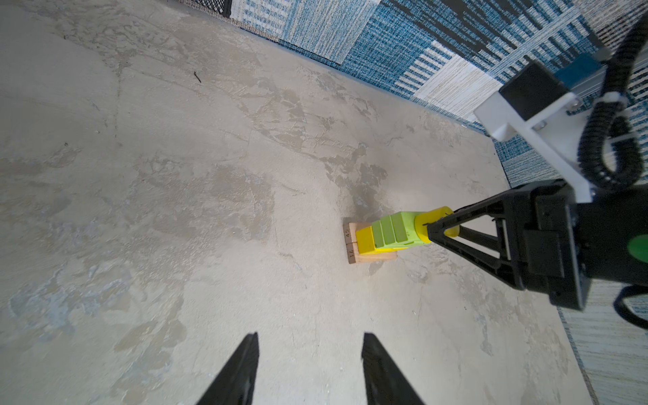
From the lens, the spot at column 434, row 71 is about 49.8 cm away.
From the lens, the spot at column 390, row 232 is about 25.5 cm away.
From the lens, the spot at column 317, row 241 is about 29.1 cm away.
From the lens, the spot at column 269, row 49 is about 36.7 cm away.
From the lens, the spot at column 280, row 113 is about 33.3 cm away.
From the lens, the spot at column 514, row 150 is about 66.6 cm away.
